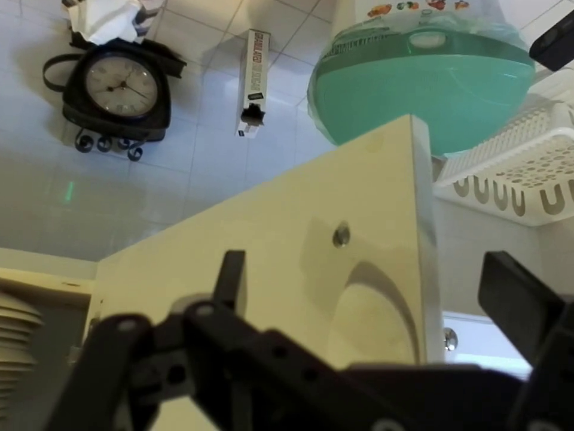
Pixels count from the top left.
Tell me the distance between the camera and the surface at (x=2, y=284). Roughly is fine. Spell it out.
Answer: four hundred eighty-nine millimetres
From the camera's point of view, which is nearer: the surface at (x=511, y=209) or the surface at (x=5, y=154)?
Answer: the surface at (x=5, y=154)
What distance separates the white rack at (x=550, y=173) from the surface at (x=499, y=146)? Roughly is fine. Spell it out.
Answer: two hundred sixty-six millimetres
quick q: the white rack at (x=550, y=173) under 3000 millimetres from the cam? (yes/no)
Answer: yes
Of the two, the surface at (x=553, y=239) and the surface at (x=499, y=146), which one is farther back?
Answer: the surface at (x=553, y=239)
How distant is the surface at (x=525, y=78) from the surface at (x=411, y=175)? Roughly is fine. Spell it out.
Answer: four hundred eighty-six millimetres
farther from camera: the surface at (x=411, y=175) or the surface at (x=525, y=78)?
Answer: the surface at (x=525, y=78)
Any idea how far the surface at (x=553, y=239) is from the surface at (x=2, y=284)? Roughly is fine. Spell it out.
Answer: one thousand two hundred thirty-one millimetres
